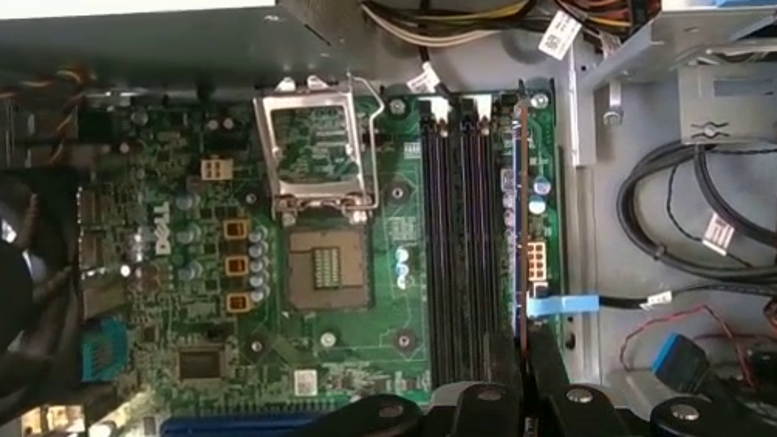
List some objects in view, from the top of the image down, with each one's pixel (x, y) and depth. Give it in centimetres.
1. blue cable connector: [550, 306], 29.2 cm
2. blue cable connector: [680, 363], 27.7 cm

